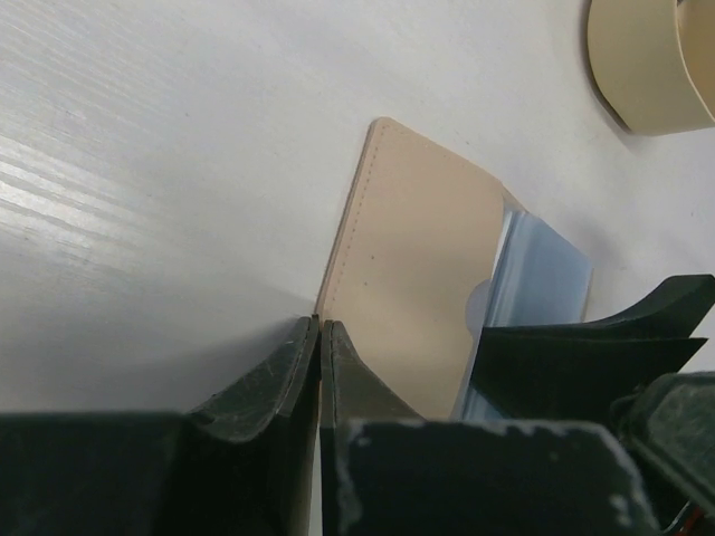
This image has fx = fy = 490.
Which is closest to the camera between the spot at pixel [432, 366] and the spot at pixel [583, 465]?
spot at pixel [583, 465]
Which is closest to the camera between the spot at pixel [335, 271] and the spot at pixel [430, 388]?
spot at pixel [335, 271]
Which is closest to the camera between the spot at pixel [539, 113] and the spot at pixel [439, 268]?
spot at pixel [439, 268]
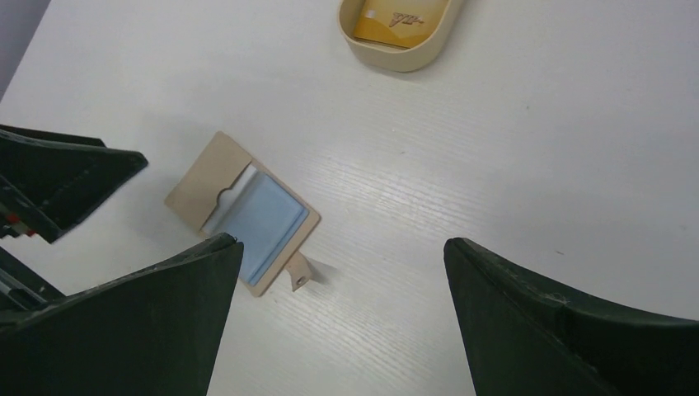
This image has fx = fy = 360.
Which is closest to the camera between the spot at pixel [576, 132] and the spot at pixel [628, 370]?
spot at pixel [628, 370]
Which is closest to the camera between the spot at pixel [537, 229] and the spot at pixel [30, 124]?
spot at pixel [537, 229]
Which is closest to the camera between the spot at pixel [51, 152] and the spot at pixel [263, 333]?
spot at pixel [51, 152]
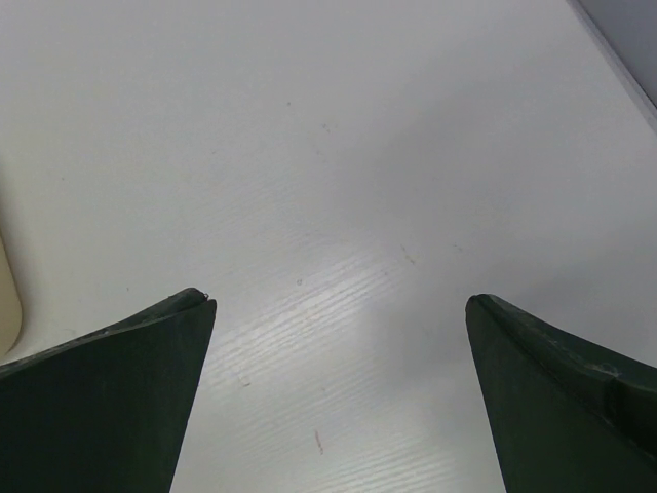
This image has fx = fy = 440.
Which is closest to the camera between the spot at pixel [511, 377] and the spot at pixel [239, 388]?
spot at pixel [511, 377]
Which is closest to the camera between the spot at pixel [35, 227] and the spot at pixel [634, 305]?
spot at pixel [634, 305]
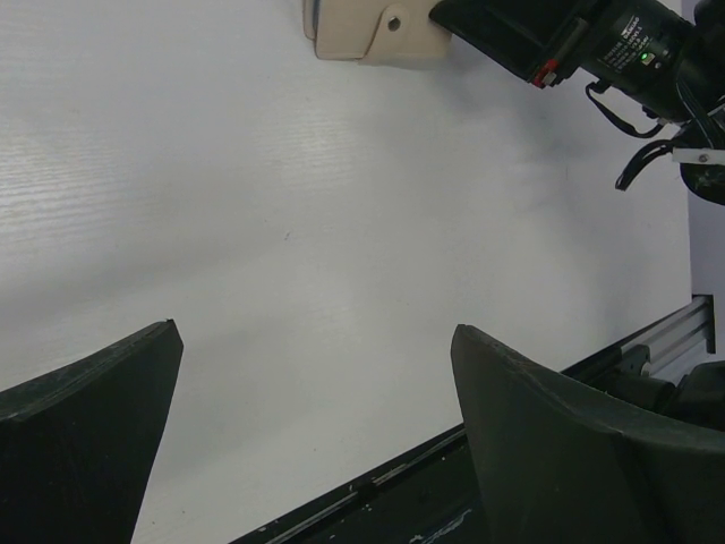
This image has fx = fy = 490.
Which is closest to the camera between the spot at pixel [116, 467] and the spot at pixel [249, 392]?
spot at pixel [116, 467]
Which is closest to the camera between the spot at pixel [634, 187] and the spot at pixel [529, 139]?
spot at pixel [529, 139]
